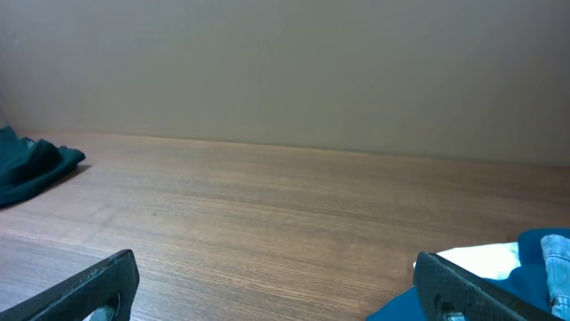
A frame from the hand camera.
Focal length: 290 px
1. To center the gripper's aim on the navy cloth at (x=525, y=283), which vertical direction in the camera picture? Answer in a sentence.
To point straight at the navy cloth at (x=525, y=283), the robot's hand shifts in its camera picture down.
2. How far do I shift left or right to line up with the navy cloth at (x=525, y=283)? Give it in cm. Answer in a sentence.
Compared with the fingertips, the navy cloth at (x=525, y=283) sits off to the side by 22.8 cm right.
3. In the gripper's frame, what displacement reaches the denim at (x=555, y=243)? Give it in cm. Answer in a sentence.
The fingertips will meet the denim at (x=555, y=243) after a gripper-frame move of 28.2 cm right, 13.2 cm down and 16.5 cm forward.
